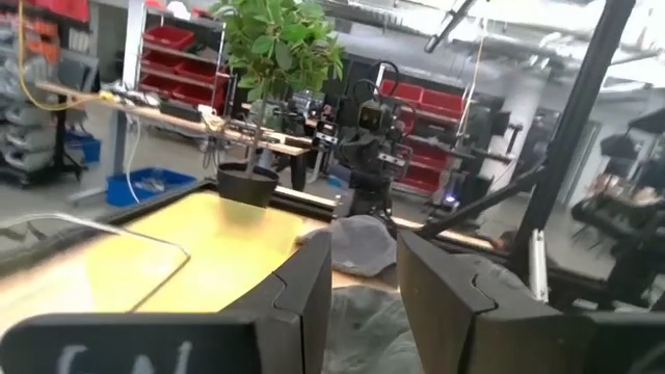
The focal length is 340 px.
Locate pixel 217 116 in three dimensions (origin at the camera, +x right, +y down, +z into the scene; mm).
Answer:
(-885, -553, 2525)

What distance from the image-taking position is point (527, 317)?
4.9 centimetres

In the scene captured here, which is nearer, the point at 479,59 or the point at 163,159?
the point at 163,159

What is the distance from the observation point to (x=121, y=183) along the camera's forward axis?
8.729 feet

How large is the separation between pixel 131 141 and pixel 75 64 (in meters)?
0.716

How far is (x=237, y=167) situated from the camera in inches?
27.38

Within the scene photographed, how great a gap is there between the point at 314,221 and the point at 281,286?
69.8 centimetres

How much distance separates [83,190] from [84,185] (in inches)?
5.60

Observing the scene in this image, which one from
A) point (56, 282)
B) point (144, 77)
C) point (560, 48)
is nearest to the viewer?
point (56, 282)

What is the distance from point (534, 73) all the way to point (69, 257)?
5026 mm

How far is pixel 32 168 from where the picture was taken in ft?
8.425

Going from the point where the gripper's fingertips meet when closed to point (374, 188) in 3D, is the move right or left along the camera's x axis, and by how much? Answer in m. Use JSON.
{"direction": "right", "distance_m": 0.078}

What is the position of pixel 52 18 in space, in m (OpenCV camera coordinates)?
(-1.998, -1.216, 2.354)

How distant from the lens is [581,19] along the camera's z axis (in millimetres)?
3897

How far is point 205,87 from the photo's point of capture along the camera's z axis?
4814 millimetres

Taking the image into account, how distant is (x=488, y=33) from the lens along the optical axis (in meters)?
4.279

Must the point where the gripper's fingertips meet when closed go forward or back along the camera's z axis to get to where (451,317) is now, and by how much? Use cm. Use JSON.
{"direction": "back", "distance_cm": 4.2}

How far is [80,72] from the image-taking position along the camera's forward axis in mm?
2366

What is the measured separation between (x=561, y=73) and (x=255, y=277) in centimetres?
498.9

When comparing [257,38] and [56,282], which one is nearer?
[56,282]

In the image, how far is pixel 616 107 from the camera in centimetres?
333.7

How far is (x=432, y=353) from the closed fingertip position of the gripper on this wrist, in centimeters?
3.9

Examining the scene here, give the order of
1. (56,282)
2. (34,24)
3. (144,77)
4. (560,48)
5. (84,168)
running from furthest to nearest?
(144,77) > (560,48) > (84,168) > (34,24) > (56,282)

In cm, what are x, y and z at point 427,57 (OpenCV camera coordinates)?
(122.9, -177.0, 446.9)

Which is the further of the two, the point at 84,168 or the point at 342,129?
the point at 84,168

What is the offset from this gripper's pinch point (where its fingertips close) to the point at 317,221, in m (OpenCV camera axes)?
(-0.051, 0.053, 0.661)

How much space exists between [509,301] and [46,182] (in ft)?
11.727
